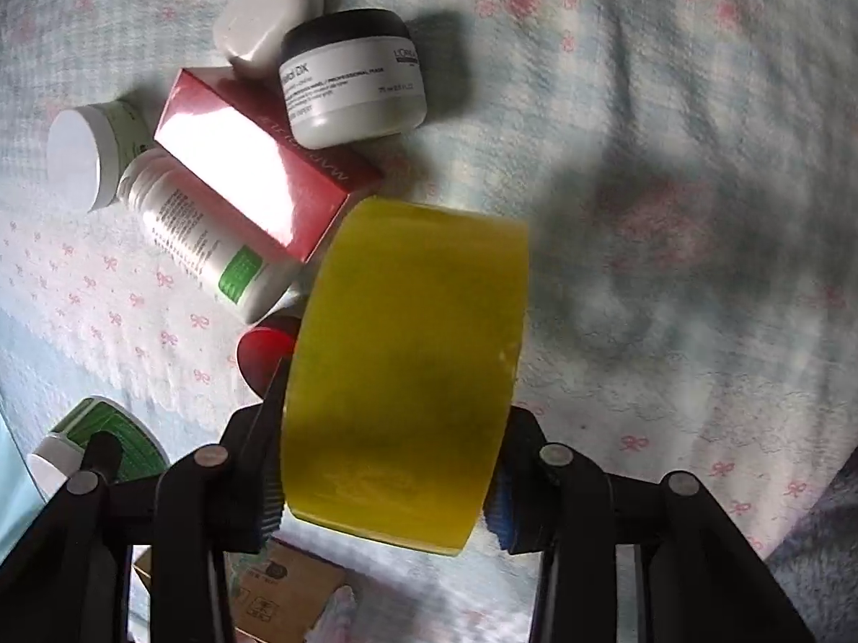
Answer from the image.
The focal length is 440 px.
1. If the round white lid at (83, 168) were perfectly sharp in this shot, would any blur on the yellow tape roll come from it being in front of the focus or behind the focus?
in front of the focus
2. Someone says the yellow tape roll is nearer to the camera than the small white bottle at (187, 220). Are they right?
yes
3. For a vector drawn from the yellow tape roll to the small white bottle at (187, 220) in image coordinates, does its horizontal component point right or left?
left
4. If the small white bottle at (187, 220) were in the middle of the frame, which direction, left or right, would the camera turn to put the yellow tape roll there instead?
right
